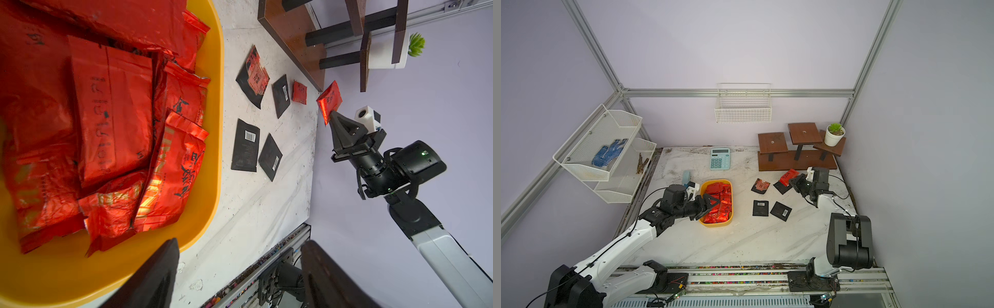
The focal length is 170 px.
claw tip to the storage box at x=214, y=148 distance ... 120 millimetres
